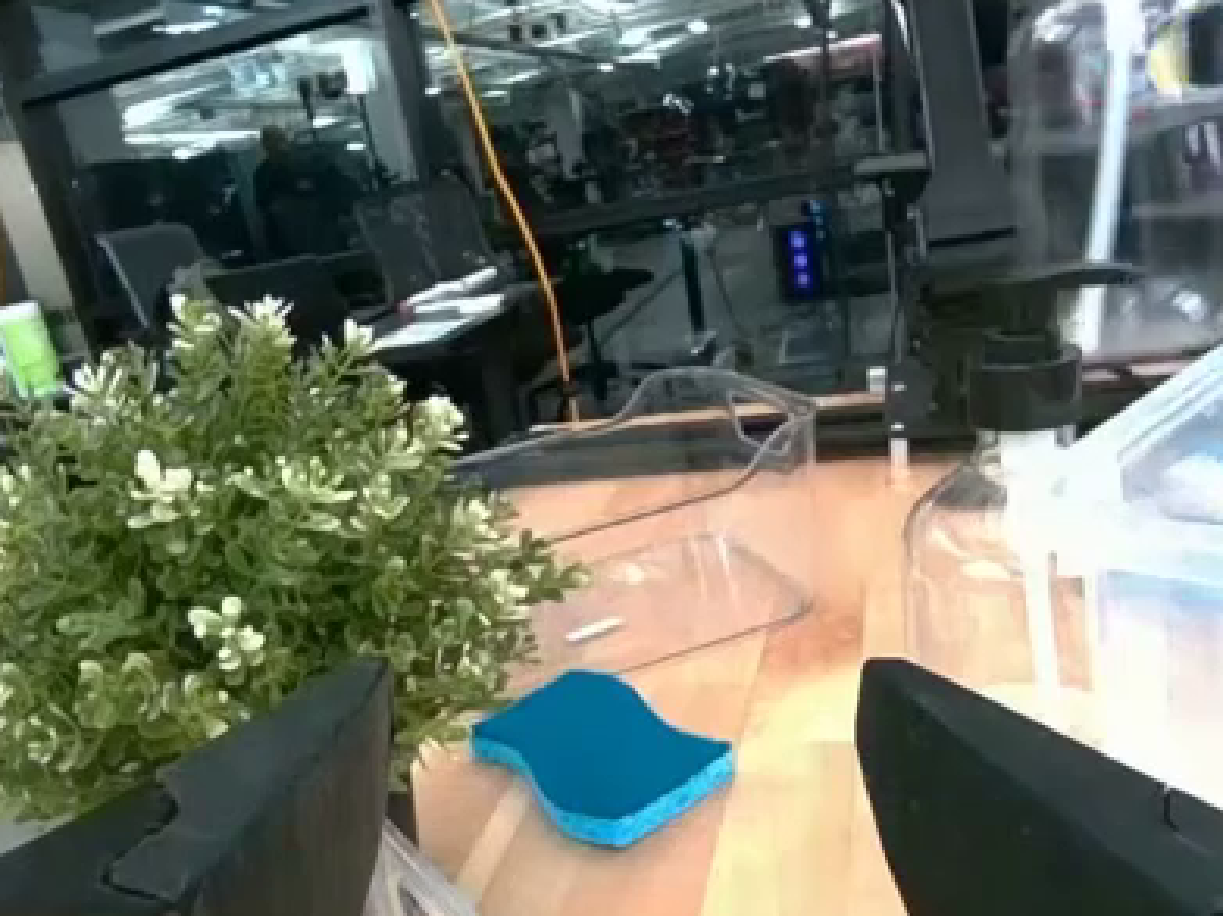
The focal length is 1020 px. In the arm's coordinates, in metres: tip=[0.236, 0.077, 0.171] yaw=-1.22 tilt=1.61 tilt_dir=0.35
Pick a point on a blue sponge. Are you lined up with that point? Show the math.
Blue sponge: at (617, 767)
Spot straight below the gripper: below the picture
Offset right in the picture ≈ -0.010 m
Offset up in the picture ≈ 0.264 m
Picture right, in the arm's axes = (cos(yaw), sin(yaw)) = (cos(-1.22), sin(-1.22)) = (0.344, -0.939)
Picture up, in the arm's axes = (-sin(yaw), cos(yaw)) = (0.939, 0.344)
Move = offset right × picture right + offset up × picture up = -0.010 × (0.344, -0.939) + 0.264 × (0.939, 0.344) = (0.244, 0.100) m
Goal = tip + move = (0.236, 0.077) + (0.244, 0.100) = (0.480, 0.177) m
Distance to move = √(0.244² + 0.100²) = 0.264 m
Lined up (within 0.02 m)? 0.264 ≥ 0.02, so no
